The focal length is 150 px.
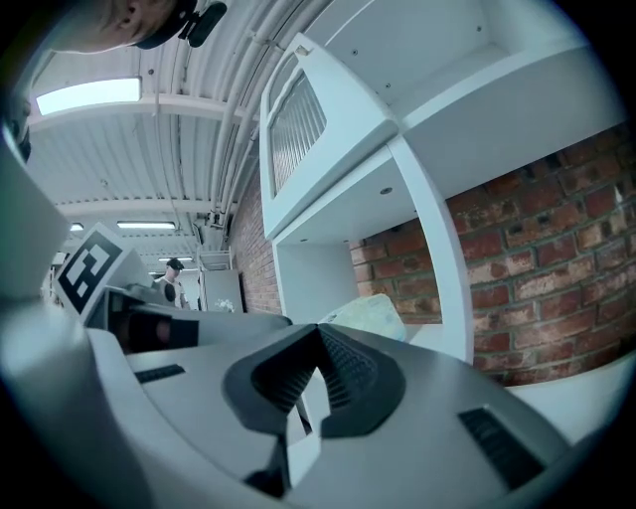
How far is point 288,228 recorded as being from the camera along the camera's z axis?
25.3 centimetres

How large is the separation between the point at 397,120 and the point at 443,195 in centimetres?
22.3

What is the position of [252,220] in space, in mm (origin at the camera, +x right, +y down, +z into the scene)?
(-726, -346, 1577)

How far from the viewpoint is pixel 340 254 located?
0.41 m

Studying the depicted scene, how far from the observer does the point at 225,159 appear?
160.7cm

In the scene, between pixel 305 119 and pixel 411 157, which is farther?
pixel 305 119

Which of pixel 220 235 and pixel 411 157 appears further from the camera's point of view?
pixel 220 235

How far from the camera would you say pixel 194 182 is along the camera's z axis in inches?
74.66

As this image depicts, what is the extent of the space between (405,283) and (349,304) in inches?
9.89

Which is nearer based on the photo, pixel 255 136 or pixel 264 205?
pixel 264 205

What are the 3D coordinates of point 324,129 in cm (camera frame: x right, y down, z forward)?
(0.8, -15.3, 15.8)

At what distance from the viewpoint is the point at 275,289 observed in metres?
1.12

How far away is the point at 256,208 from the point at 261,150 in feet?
4.02

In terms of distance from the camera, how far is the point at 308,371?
0.289 feet

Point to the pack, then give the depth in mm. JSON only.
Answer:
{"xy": [370, 313], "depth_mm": 231}

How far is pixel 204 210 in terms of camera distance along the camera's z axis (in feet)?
7.97

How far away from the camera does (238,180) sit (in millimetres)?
1703

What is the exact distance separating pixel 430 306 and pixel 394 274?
0.448 feet
